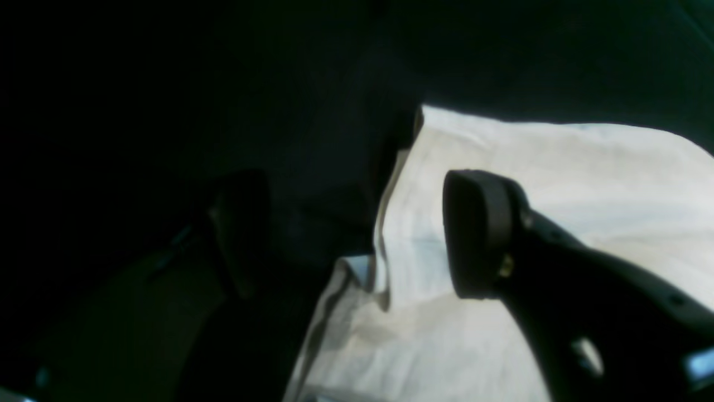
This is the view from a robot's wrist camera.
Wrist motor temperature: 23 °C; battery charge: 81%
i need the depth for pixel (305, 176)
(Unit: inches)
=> roughly 6.5 inches
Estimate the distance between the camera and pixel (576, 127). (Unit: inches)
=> roughly 7.4 inches
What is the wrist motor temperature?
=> The wrist motor temperature is 23 °C.
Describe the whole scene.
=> A pale, creased piece of cloth lies against a very dark background. Two dark, blurry gripper fingers reach into the view, one on the left and one overlapping the cloth on the right.
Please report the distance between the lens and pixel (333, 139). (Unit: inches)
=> roughly 6.7 inches
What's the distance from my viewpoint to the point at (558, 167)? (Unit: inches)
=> roughly 6.9 inches
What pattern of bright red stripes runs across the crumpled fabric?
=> The fabric has no bright red stripes; it is a plain pale colour.
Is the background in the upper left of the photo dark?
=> Yes, it is very dark.
